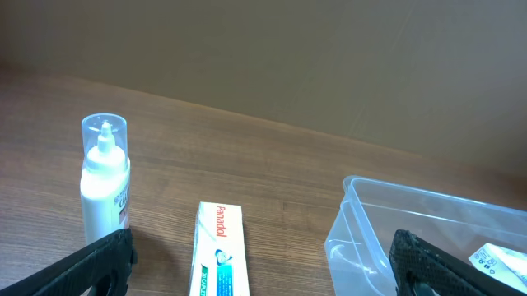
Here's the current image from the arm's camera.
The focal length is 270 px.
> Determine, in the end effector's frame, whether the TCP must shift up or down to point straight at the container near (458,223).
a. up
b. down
b
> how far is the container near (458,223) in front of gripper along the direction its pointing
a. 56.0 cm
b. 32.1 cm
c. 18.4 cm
c
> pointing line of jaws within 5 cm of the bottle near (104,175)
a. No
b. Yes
a
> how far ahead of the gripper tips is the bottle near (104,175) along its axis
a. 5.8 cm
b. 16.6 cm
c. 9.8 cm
c
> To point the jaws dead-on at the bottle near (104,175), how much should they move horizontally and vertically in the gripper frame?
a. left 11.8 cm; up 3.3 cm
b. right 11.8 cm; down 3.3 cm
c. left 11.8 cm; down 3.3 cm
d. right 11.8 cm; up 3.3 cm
c
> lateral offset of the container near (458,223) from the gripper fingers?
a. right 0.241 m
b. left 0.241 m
a
